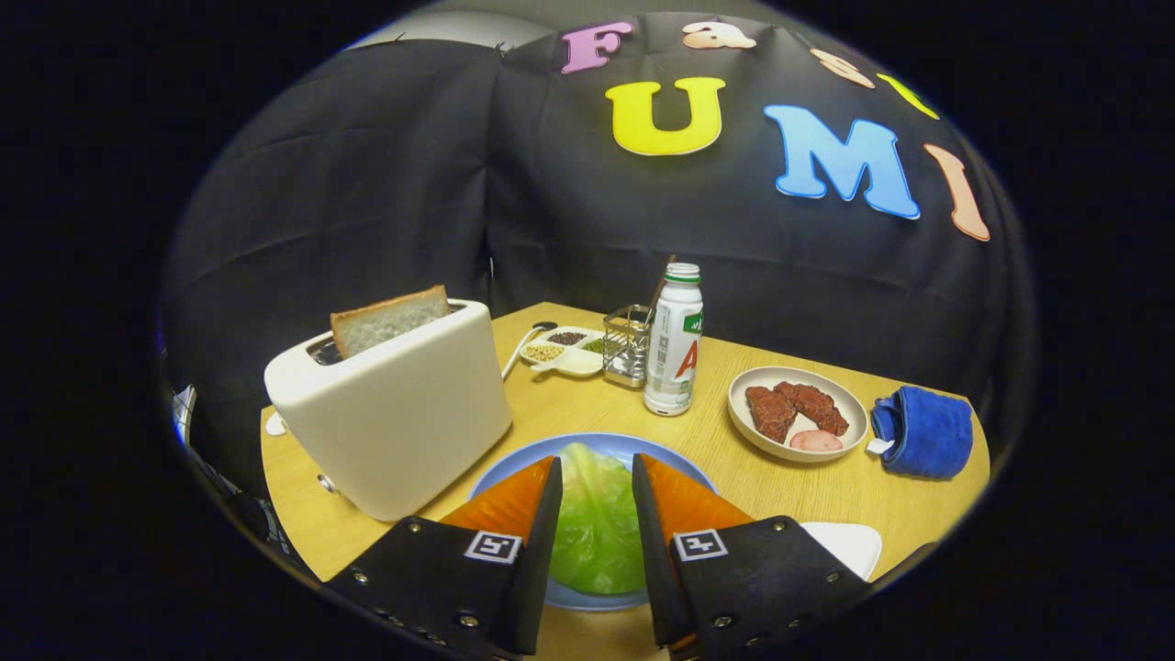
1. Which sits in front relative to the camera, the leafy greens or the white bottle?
leafy greens
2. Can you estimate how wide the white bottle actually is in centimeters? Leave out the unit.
5.8
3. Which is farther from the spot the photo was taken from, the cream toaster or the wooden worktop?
wooden worktop
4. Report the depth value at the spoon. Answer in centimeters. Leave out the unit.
53.2
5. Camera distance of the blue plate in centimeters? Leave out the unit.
24.3
